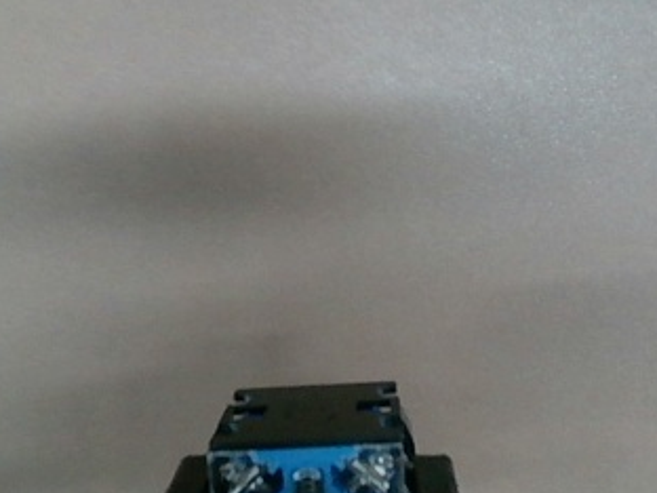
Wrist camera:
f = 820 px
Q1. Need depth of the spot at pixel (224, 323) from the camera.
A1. 232 millimeters

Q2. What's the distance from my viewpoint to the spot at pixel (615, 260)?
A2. 225 millimeters

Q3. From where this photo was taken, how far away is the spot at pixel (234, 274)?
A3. 230 millimeters

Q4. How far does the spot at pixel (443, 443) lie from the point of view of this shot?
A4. 235 millimeters

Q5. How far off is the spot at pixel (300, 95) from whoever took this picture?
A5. 221 millimeters

